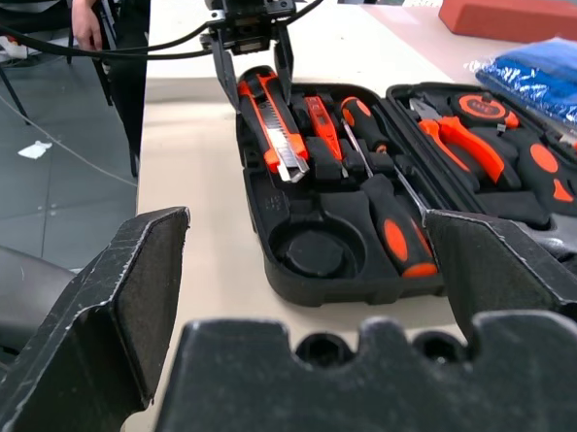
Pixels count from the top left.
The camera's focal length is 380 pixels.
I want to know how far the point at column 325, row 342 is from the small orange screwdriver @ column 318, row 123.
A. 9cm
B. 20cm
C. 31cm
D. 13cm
C
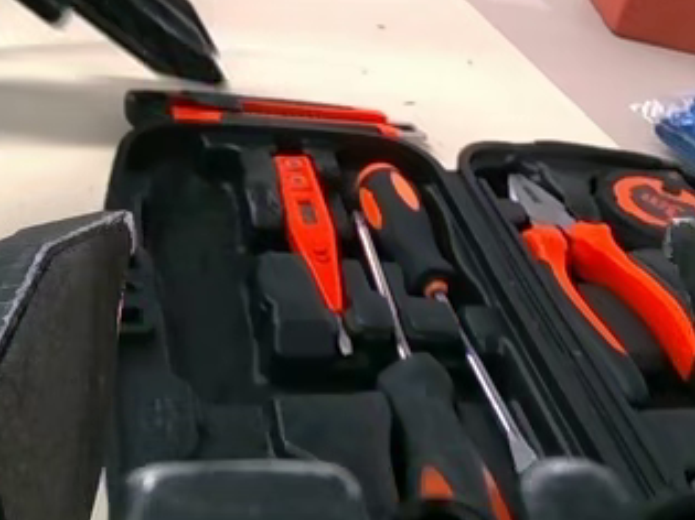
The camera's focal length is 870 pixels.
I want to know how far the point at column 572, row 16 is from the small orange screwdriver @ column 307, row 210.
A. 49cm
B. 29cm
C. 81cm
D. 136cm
A
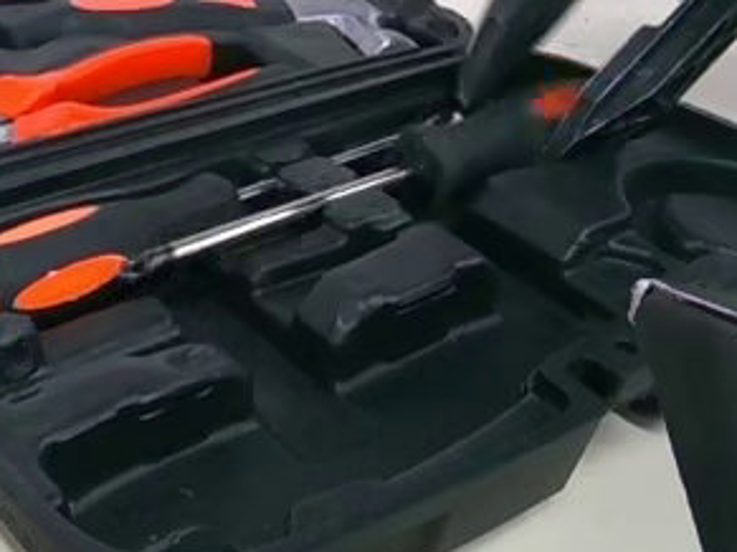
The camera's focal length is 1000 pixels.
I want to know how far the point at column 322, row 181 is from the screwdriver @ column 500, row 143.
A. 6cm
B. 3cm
A
